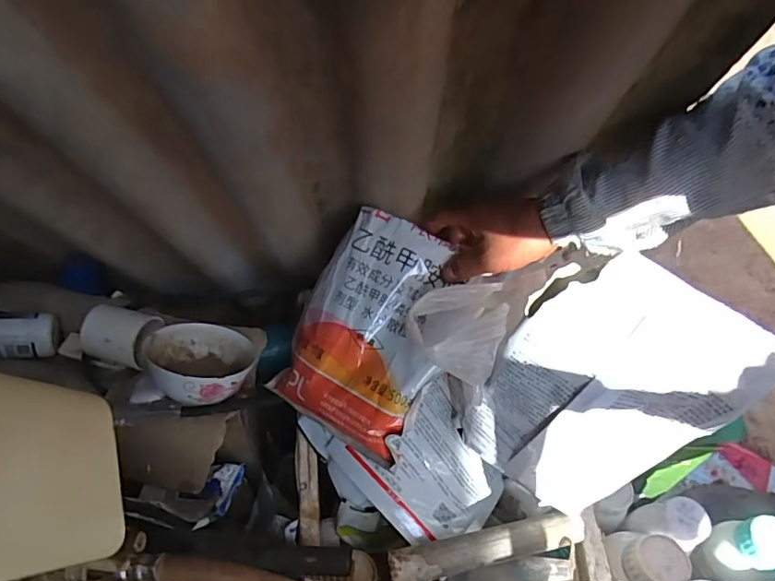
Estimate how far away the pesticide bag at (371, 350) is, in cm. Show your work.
Edges: (426, 231), (322, 423)
Actual size ~ 22.4 cm
Size in the image = sqrt((426 - 322)**2 + (423 - 231)**2) = 218 px
Focal length ~ 520 px
Distance from the camera = focal length * actual size / size in the image = 520 * 22.4 / 218 = 53.4 cm
